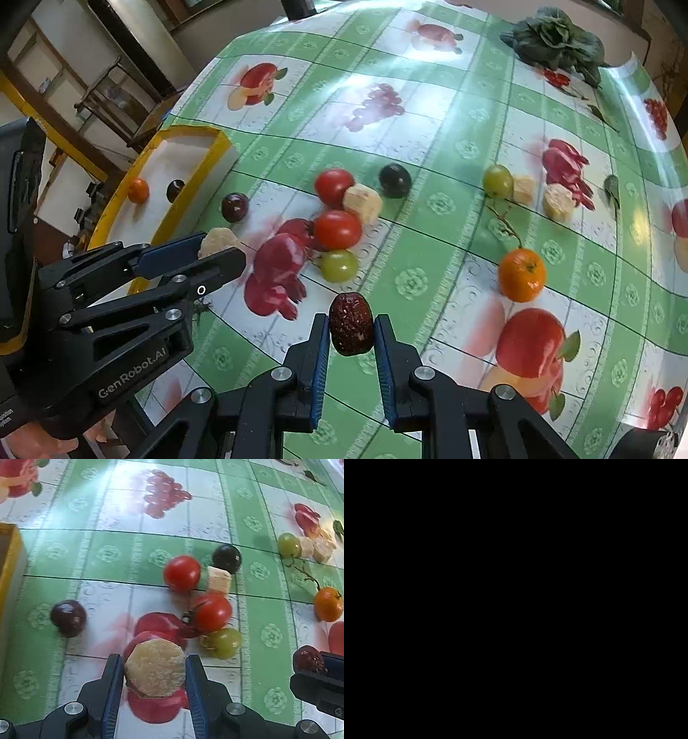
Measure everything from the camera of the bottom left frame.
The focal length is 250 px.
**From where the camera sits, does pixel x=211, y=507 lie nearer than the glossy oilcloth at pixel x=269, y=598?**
nope

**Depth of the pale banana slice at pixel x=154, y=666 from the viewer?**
I'd estimate 116 mm.

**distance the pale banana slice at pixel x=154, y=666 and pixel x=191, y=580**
Looks like 102 mm.

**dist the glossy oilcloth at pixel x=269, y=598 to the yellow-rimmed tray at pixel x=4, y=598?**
It's about 234 mm.

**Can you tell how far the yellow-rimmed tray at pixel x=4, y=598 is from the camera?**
Depth: 159 mm.

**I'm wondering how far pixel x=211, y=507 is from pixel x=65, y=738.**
Straight line: 275 mm.

